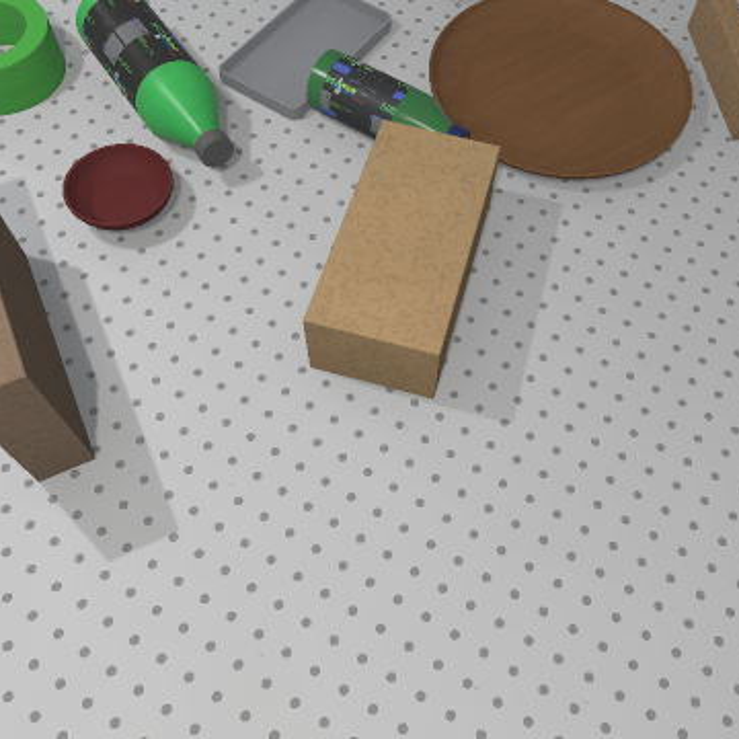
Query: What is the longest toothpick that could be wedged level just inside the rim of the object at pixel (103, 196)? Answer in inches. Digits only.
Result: 3
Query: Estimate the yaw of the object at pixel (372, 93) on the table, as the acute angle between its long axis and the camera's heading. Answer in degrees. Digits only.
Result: 55
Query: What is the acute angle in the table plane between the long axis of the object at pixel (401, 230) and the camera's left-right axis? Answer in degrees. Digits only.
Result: 73
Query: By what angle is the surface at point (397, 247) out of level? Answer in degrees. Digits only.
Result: 0
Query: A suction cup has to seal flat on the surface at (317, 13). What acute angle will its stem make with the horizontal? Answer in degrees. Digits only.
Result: 89
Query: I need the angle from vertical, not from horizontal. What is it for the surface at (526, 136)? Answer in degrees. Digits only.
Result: 89
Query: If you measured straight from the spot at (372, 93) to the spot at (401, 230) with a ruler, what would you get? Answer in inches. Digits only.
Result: 6
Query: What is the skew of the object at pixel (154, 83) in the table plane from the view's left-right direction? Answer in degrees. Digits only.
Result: 56
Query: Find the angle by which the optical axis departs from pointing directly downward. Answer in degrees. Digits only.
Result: 28
